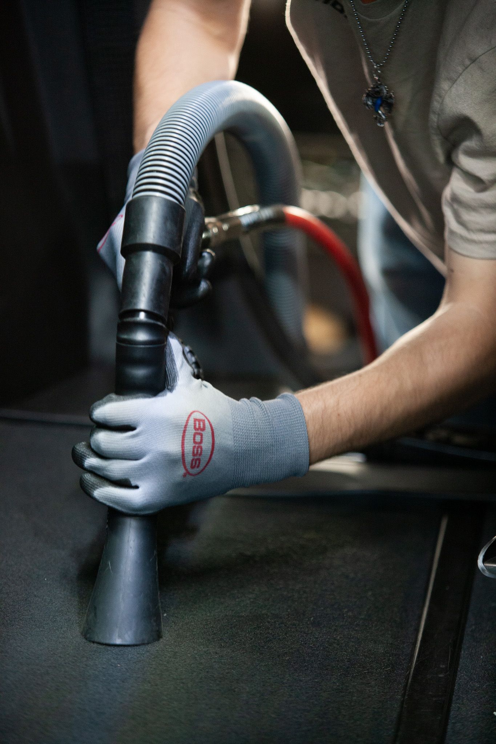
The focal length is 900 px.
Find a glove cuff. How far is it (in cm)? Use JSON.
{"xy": [269, 440], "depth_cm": 65.2}
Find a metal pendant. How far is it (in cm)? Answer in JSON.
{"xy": [379, 101], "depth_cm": 74.3}
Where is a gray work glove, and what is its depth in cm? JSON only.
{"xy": [186, 443], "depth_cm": 61.3}
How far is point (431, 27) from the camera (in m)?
0.72
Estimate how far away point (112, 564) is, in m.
0.62
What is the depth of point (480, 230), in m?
0.71
